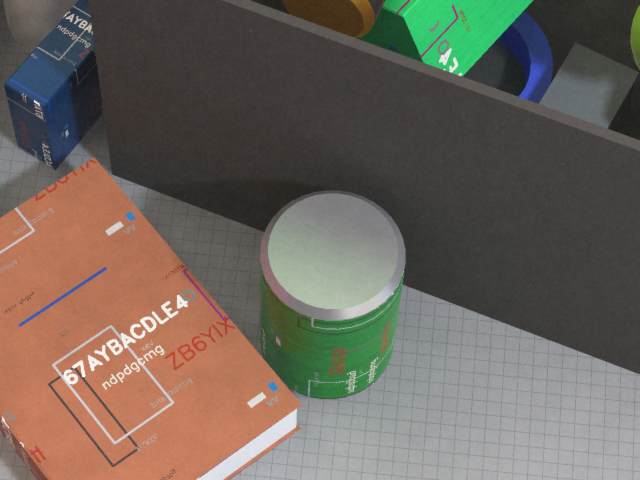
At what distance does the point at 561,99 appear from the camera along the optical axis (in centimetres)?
113.9

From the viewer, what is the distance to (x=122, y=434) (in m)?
1.043

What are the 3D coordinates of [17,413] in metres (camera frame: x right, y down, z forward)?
(-0.158, 0.091, 1.047)

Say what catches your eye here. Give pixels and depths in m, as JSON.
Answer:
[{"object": "box", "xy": [57, 90], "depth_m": 1.097}]

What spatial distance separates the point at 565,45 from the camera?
1199 mm

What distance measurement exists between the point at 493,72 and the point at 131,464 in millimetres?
332

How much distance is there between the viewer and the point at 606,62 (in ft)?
3.778

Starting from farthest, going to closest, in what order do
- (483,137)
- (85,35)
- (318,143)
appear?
(85,35) > (318,143) > (483,137)

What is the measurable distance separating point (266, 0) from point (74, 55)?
15.1cm

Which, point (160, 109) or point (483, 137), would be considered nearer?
point (483, 137)

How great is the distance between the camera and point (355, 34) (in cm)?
103.3

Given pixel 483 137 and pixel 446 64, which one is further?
pixel 446 64

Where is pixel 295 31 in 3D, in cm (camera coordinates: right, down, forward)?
(-1.2, -9.9, 94.5)

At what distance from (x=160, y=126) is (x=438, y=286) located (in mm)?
178

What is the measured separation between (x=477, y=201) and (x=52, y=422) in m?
0.250

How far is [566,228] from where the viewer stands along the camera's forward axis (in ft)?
3.282

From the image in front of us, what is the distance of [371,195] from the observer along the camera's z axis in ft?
3.450

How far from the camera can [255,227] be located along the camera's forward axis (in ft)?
3.734
